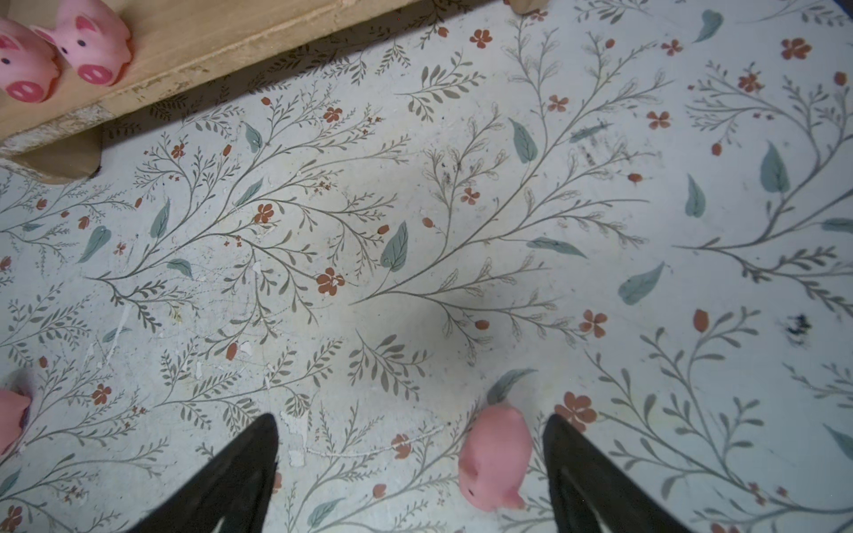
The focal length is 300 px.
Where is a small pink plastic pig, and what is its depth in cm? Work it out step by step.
Location: (496, 452)
Endpoints: (460, 452), (528, 461)
Span in pixels = sqrt((528 - 460)^2 + (461 - 452)^2) = 69 px
Actual span: about 3.2 cm
Depth = focal length * actual span / span in pixels = 300 * 3.2 / 69 = 13.9 cm
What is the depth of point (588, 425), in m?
0.16
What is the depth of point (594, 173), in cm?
19.3
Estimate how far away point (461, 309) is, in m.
0.19
